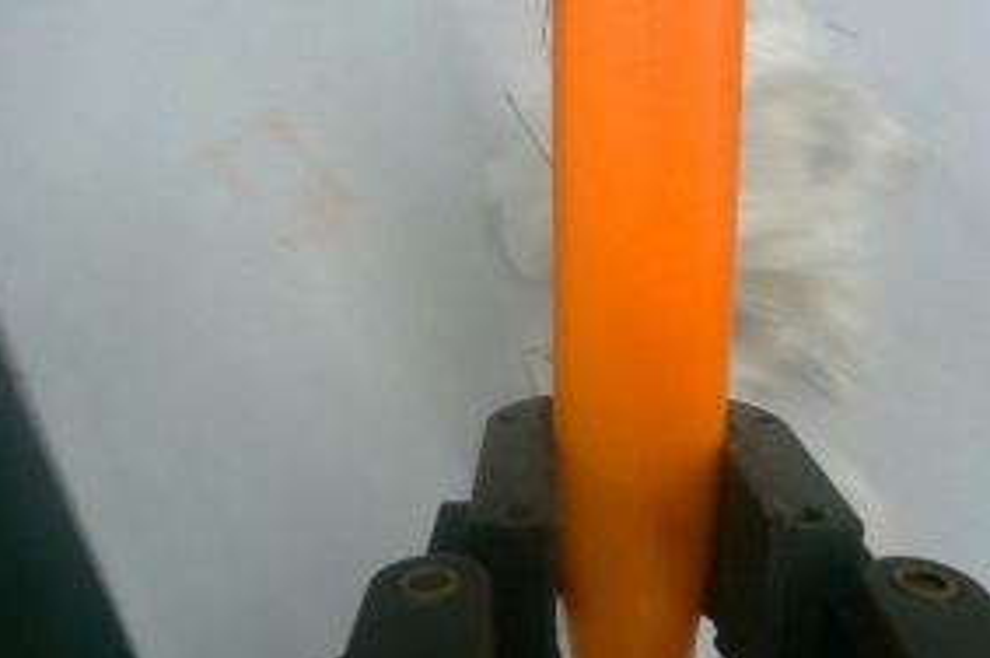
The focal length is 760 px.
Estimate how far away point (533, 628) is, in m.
0.08
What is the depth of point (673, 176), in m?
0.08
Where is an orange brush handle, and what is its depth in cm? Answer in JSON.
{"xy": [648, 57], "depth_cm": 8.1}
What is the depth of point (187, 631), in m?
0.21
